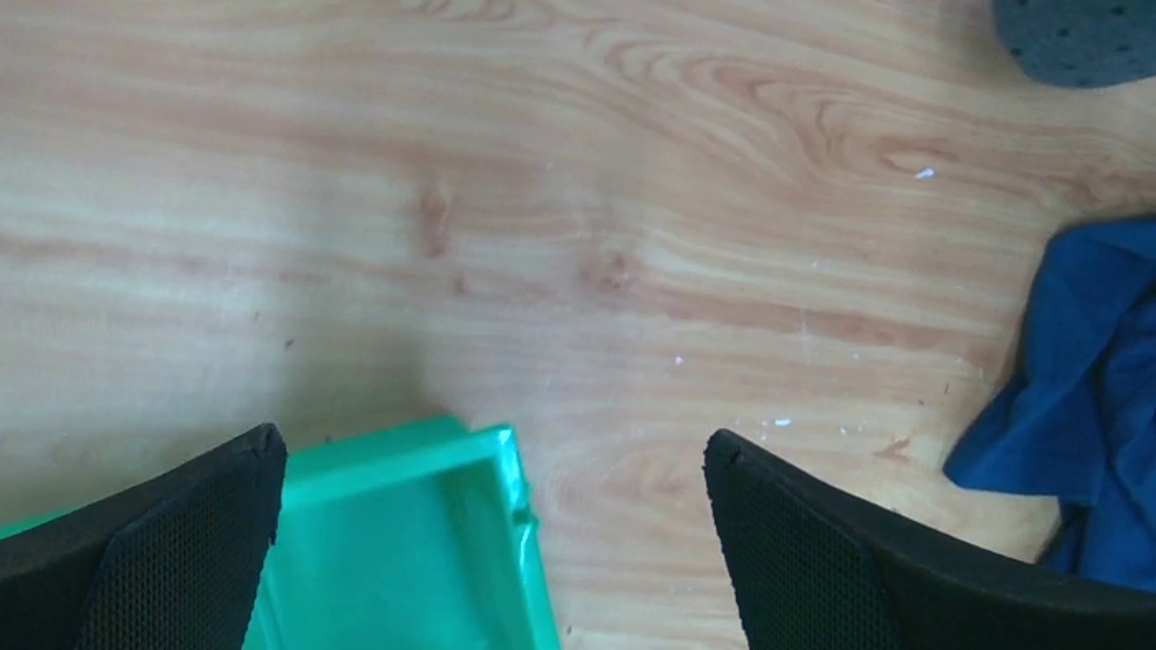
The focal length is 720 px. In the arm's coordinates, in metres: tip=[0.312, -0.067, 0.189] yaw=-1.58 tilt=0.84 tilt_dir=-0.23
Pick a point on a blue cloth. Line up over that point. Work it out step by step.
Blue cloth: pixel (1072, 439)
Where the gripper would land: (401, 362)
Gap right in the picture ~ 0.376 m
Gap up in the picture ~ -0.044 m
Picture right, in the arm's axes = (cos(yaw), sin(yaw)) = (cos(-1.58), sin(-1.58)) = (-0.009, -1.000)
Picture up, in the arm's axes = (-sin(yaw), cos(yaw)) = (1.000, -0.009)
Move = gap right * picture right + gap up * picture up = 0.376 * (-0.009, -1.000) + (-0.044) * (1.000, -0.009) = (-0.047, -0.376) m
Target = tip + move = (0.312, -0.067) + (-0.047, -0.376) = (0.265, -0.443) m
Length of the move = sqrt((-0.047)**2 + (-0.376)**2) = 0.379 m
Lined up before moving (within 0.02 m)? 0.379 >= 0.02, so no
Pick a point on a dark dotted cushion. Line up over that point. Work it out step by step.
Dark dotted cushion: pixel (1087, 7)
Where the gripper would land: (401, 362)
Gap right in the picture ~ 0.276 m
Gap up in the picture ~ 0.156 m
Picture right, in the arm's axes = (cos(yaw), sin(yaw)) = (cos(-1.58), sin(-1.58)) = (-0.009, -1.000)
Picture up, in the arm's axes = (-sin(yaw), cos(yaw)) = (1.000, -0.009)
Move = gap right * picture right + gap up * picture up = 0.276 * (-0.009, -1.000) + 0.156 * (1.000, -0.009) = (0.154, -0.277) m
Target = tip + move = (0.312, -0.067) + (0.154, -0.277) = (0.466, -0.344) m
Length of the move = sqrt(0.154**2 + (-0.277)**2) = 0.317 m
Lined up before moving (within 0.02 m)? 0.317 >= 0.02, so no
